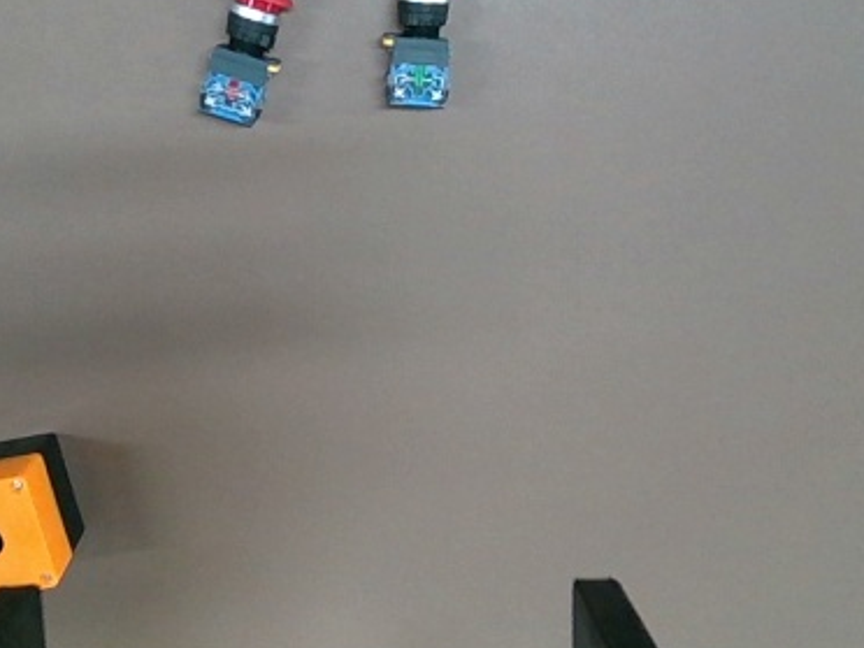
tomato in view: No
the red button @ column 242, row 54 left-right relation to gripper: Left
